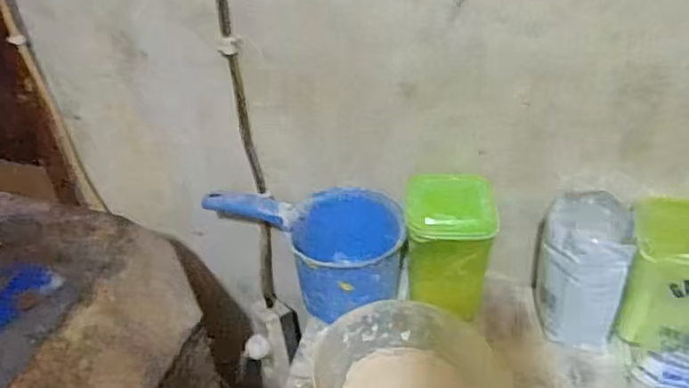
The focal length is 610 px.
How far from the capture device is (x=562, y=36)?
0.585 metres

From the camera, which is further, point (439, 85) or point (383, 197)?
point (383, 197)

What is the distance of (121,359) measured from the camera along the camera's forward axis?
582 mm

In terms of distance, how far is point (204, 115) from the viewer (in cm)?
74.3

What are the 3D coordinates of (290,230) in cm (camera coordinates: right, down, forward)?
(-6.3, 4.2, 70.5)

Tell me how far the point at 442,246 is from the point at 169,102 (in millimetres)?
374

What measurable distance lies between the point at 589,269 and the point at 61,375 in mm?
517

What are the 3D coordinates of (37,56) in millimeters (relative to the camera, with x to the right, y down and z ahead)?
(-361, -162, 714)

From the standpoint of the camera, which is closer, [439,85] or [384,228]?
[439,85]

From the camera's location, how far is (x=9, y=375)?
20.06 inches

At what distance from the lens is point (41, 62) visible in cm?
71.9

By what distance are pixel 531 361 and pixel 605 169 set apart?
22.9cm

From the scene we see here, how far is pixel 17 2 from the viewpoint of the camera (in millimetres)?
685

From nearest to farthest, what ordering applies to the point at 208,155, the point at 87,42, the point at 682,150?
the point at 682,150 < the point at 87,42 < the point at 208,155

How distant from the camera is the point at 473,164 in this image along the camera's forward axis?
0.683 meters

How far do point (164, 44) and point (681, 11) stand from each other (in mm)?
526

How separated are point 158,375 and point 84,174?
33.9 centimetres

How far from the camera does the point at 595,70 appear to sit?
23.51 inches

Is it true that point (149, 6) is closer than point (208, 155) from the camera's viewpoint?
Yes

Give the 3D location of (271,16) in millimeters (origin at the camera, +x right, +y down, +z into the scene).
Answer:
(-77, -186, 636)

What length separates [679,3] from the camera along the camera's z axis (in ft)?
1.771

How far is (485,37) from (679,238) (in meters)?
0.315

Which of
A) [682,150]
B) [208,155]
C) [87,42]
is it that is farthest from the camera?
[208,155]
